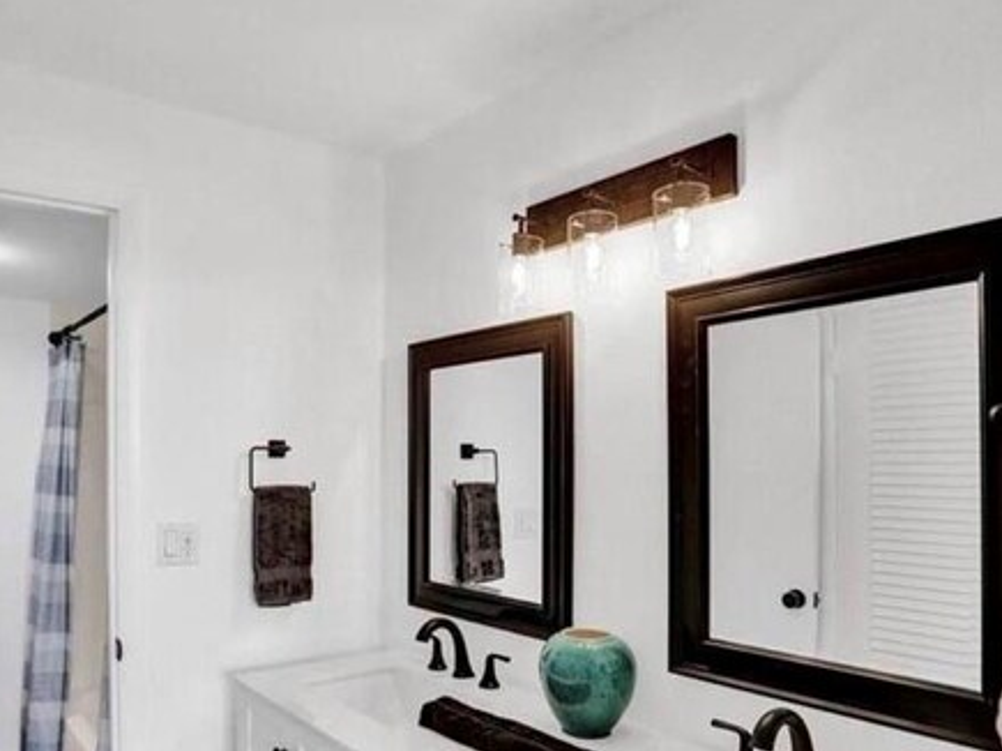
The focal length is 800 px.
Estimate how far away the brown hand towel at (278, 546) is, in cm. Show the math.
Opposite edges: (282, 485), (281, 607)
Physical span ≈ 34.7 cm
Span in pixels = √((282 - 281)² + (607 - 485)²) = 122 px
Distance = focal length · physical span / span in pixels = 800 · 34.7 / 122 = 227.5 cm
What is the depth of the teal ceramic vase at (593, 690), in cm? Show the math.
Opposite edges: (587, 628), (587, 739)
Physical span ≈ 22.5 cm
Span in pixels = 739 - 628 = 111 px
Distance = focal length · physical span / span in pixels = 800 · 22.5 / 111 = 162.2 cm
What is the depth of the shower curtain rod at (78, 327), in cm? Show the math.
Opposite edges: (48, 342), (108, 309)
Physical span ≈ 28.2 cm
Span in pixels = √((108 - 48)² + (342 - 309)²) = 68 px
Distance = focal length · physical span / span in pixels = 800 · 28.2 / 68 = 331.8 cm
